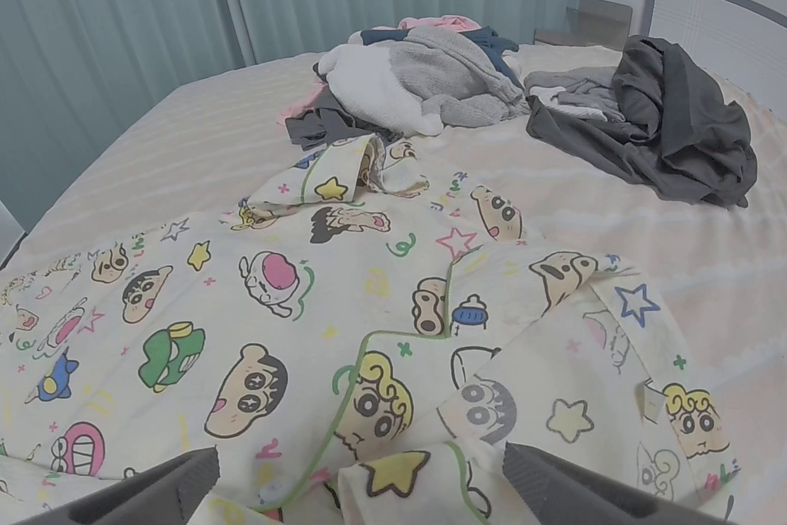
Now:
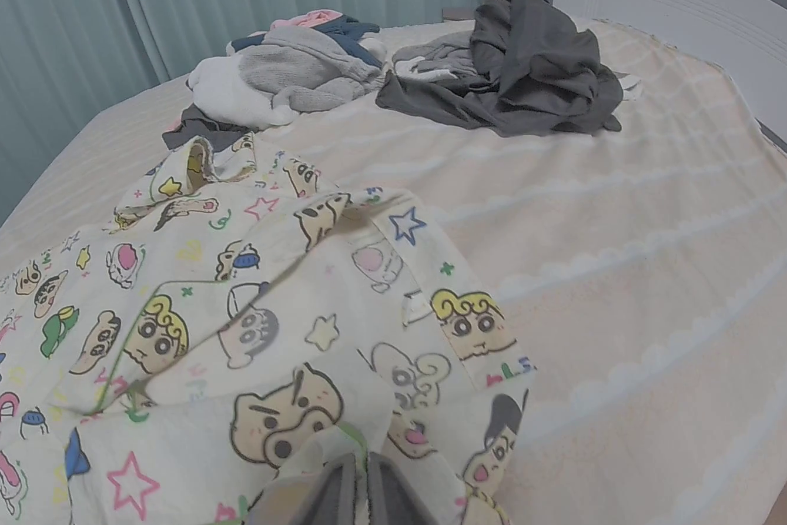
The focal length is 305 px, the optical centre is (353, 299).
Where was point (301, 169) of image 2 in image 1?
[497, 202]
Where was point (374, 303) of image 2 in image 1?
[620, 392]
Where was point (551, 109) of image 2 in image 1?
[705, 179]
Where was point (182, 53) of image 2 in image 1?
[269, 36]
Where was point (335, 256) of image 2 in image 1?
[577, 328]
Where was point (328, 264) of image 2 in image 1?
[573, 339]
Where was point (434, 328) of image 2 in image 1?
[665, 423]
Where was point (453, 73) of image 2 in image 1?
[604, 115]
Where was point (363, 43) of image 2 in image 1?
[506, 60]
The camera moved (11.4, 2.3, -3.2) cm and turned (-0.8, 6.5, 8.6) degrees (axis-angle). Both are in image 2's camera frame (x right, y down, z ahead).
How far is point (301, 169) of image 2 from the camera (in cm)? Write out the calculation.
Same point in image 1: (497, 202)
Lens distortion: too large to triangulate
Depth: about 24.5 cm
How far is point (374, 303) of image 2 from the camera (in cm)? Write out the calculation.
Same point in image 1: (620, 392)
Lens distortion: too large to triangulate
Depth: about 16.4 cm
